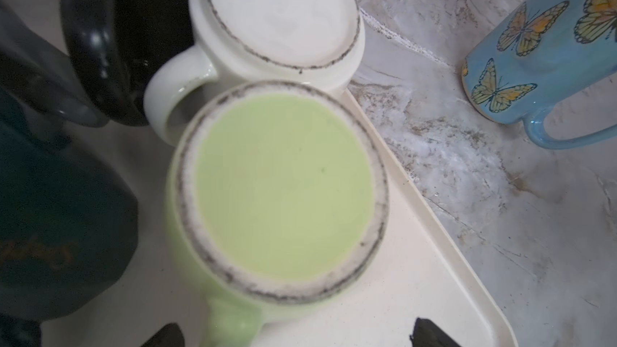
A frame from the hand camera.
[INFO] the butterfly mug left-right relation to gripper: right
[INFO] the butterfly mug forward distance from tips along the approach axis: 134 mm
[INFO] vertical error from the gripper axis to the butterfly mug, wrist view: up: 105 mm
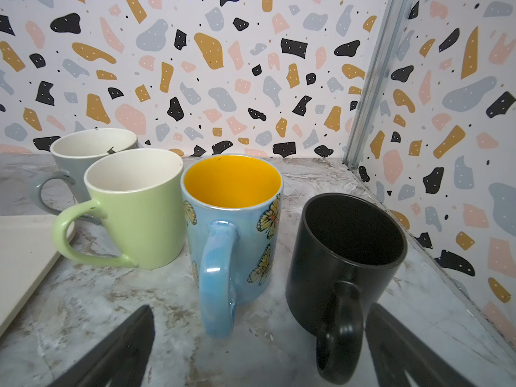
[INFO] the pale grey mug at (83, 147) left-right relation to gripper: left
[INFO] the pale grey mug at (83, 147) forward distance from tips along the approach axis: 194 mm
[INFO] vertical error from the gripper axis to the pale grey mug at (83, 147), wrist view: up: 16 mm
